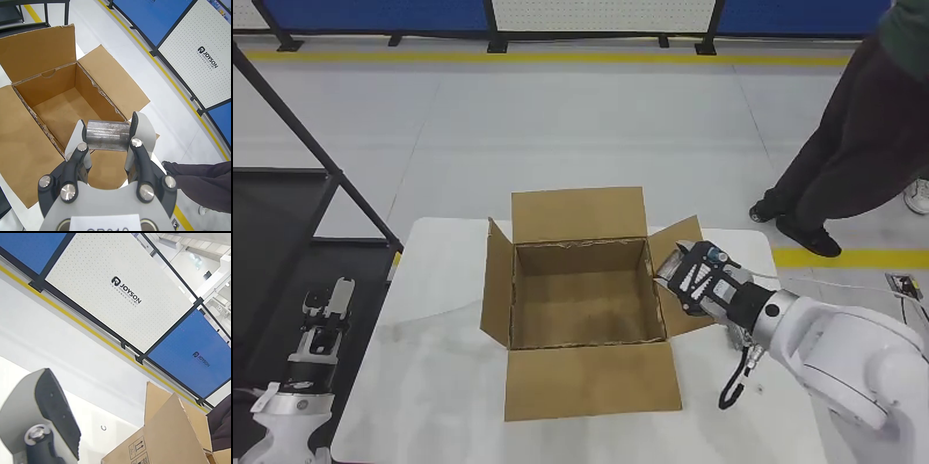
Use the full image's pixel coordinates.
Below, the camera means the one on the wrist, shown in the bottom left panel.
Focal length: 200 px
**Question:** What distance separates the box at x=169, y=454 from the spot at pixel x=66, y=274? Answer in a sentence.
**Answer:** Going straight from the box at x=169, y=454 to the spot at pixel x=66, y=274 covers 7.2 ft.

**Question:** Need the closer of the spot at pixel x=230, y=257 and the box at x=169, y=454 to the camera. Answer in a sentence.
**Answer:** Of the spot at pixel x=230, y=257 and the box at x=169, y=454, the one in front from the camera's view is the box at x=169, y=454.

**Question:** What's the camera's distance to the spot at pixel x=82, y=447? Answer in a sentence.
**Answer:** The spot at pixel x=82, y=447 lies at roughly 1.6 ft from the camera.

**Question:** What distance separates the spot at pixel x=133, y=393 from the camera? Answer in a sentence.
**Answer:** By my estimate, the spot at pixel x=133, y=393 is 6.8 ft from the camera.

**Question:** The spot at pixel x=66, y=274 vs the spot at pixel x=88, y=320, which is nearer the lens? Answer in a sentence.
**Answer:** Looking at the spot at pixel x=66, y=274 and the spot at pixel x=88, y=320, what sits nearer the lens is the spot at pixel x=66, y=274.

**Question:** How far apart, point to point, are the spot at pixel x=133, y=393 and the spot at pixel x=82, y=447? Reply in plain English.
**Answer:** Straight-line distance, the spot at pixel x=133, y=393 to the spot at pixel x=82, y=447: 5.4 ft.

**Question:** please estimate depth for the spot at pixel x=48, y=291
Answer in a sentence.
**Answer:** The spot at pixel x=48, y=291 is at a depth of 7.8 ft.

